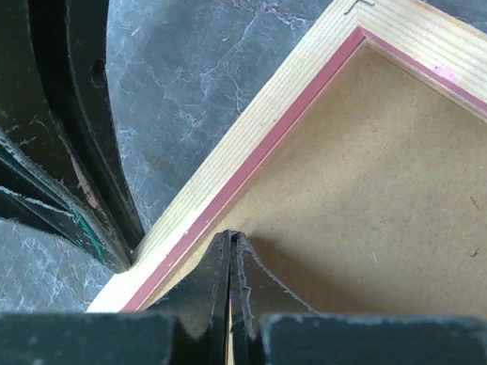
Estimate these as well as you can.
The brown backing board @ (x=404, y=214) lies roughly 60 millimeters from the fingertips.
